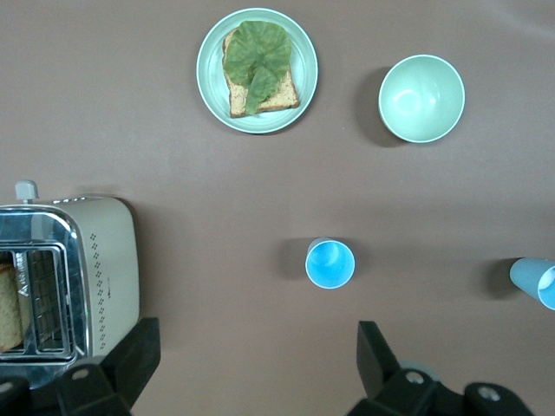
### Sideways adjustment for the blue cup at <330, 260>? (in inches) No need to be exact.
right: 4 in

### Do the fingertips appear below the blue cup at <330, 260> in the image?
yes

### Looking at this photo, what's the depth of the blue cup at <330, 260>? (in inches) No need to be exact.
24 in

